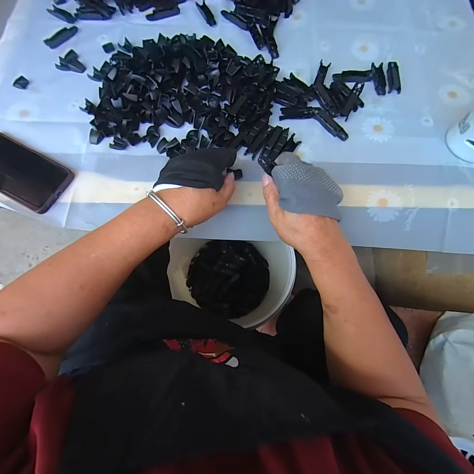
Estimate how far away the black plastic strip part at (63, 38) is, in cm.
45.6
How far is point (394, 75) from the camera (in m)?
0.41
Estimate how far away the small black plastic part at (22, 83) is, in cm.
42.3
